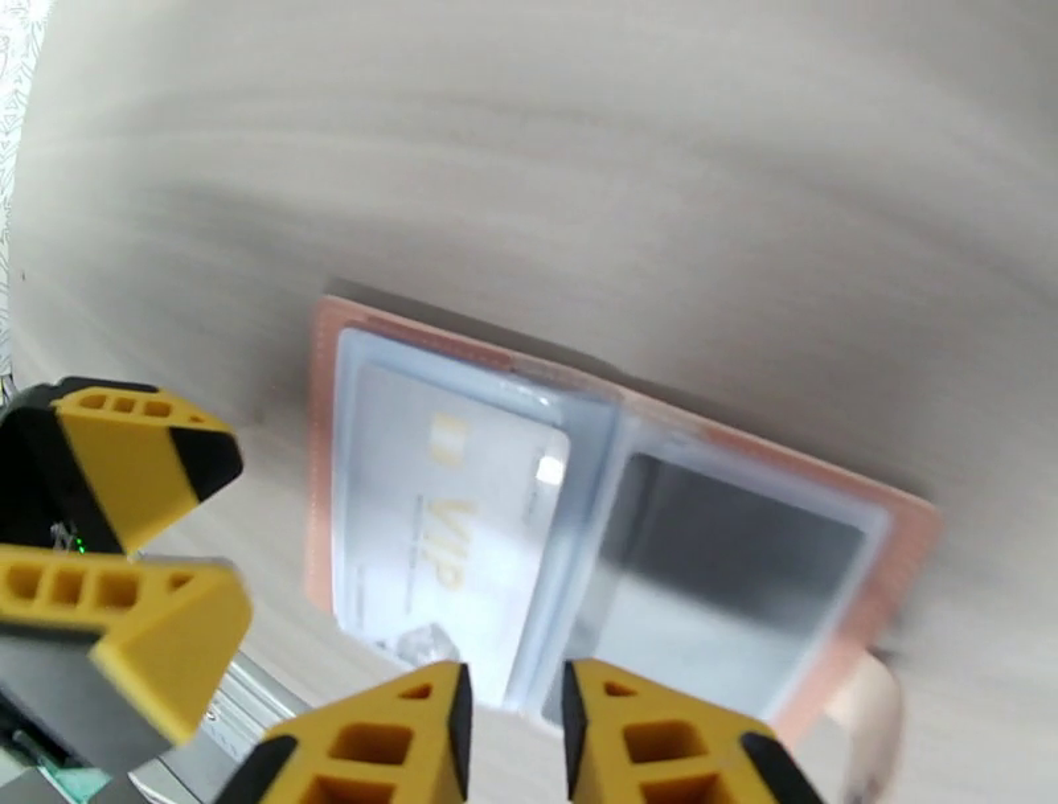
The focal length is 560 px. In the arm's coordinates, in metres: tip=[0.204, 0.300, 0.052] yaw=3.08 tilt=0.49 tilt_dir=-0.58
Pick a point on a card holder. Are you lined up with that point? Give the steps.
Card holder: pixel (702, 557)
Where the gripper would land: (594, 603)
Gap right in the picture ≈ 0.022 m
Gap up in the picture ≈ 0.014 m
Picture right, in the arm's axes = (cos(yaw), sin(yaw)) = (cos(3.08), sin(3.08)) = (-0.998, 0.062)
Picture up, in the arm's axes = (-sin(yaw), cos(yaw)) = (-0.062, -0.998)
Move = gap right * picture right + gap up * picture up = 0.022 * (-0.998, 0.062) + 0.014 * (-0.062, -0.998) = (-0.023, -0.013) m
Target = tip + move = (0.204, 0.300) + (-0.023, -0.013) = (0.181, 0.287) m
Distance to move = sqrt((-0.023)^2 + (-0.013)^2) = 0.026 m
Lined up (within 0.02 m)? 0.026 >= 0.02, so no
